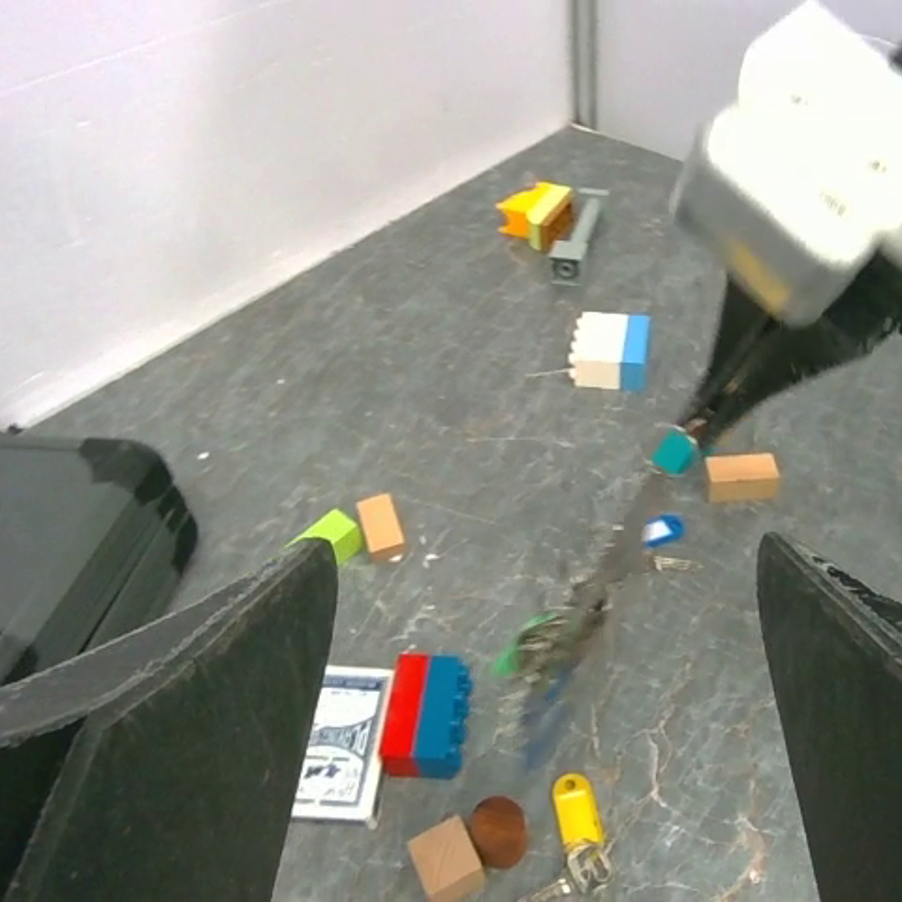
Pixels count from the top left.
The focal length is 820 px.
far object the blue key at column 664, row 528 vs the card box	The blue key
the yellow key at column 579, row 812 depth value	0.450 m
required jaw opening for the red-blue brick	0.045 m
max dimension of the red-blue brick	0.068 m
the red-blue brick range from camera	0.464 m
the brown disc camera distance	0.422 m
